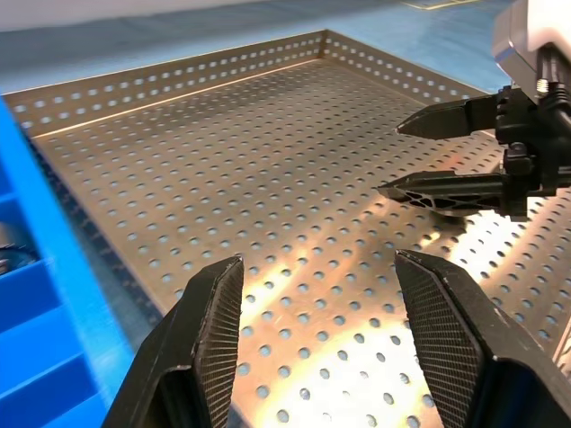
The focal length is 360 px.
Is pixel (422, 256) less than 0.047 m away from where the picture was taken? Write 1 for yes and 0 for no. 0
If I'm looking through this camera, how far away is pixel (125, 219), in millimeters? 251 mm from the camera.
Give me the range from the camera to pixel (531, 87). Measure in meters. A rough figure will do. Maybe 0.17 m.
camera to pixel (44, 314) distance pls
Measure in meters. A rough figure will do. Maybe 0.18 m.
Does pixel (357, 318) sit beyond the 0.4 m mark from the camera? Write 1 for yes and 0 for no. 0
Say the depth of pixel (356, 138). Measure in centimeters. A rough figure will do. 36 cm.
